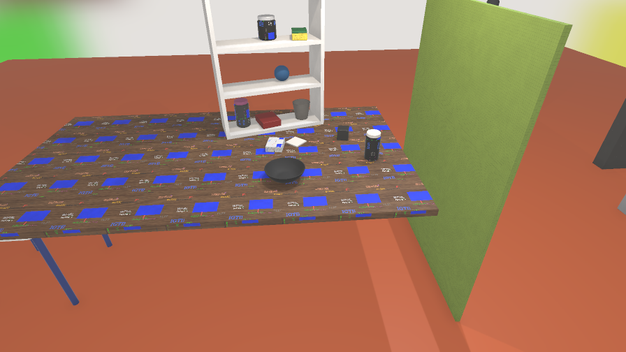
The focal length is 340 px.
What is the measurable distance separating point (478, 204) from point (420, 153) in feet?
1.948

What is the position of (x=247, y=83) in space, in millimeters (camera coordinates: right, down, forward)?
(-311, -440, 1628)

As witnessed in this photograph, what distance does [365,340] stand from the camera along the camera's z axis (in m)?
1.454

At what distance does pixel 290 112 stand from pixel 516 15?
1.125 metres

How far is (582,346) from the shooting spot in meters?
1.427

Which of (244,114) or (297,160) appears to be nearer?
(297,160)

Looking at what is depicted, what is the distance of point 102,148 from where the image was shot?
1.543m

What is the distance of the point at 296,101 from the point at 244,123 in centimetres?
29.4

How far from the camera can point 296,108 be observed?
5.601ft

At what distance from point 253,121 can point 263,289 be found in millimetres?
834

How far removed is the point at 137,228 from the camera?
1.109 m

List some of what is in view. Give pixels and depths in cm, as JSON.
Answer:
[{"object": "cup", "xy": [301, 108], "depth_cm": 170.0}, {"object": "box", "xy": [275, 144], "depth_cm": 150.2}, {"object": "bowl", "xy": [284, 170], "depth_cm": 136.6}, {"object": "ball", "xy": [281, 72], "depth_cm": 160.3}]

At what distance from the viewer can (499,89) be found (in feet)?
3.687

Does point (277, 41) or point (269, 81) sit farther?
point (269, 81)

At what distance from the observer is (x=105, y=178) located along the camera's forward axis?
1338 millimetres

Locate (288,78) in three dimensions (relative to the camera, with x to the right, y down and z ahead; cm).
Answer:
(-12.2, -48.0, 168.6)

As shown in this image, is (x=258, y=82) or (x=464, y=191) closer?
(x=464, y=191)

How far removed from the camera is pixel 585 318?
1532mm
